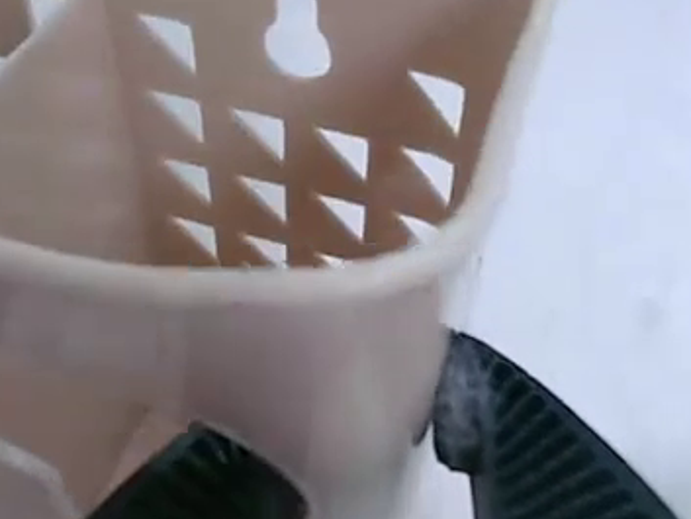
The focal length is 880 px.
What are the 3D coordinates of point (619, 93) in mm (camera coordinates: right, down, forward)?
(96, -59, 302)

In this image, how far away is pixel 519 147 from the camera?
0.979ft

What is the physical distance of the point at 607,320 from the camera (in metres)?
0.272

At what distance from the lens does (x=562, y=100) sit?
303 mm

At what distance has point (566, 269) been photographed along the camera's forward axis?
0.280 m

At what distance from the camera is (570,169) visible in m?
0.293

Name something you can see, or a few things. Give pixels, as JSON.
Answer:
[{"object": "beige plastic lattice basket", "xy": [273, 267]}]

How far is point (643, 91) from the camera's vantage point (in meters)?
0.301

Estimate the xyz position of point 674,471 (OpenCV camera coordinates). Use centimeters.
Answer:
(9.6, 6.2, 25.3)

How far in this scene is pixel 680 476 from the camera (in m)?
0.252

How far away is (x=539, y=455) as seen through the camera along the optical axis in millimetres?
106

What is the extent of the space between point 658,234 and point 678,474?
0.253ft

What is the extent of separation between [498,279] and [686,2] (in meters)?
0.129
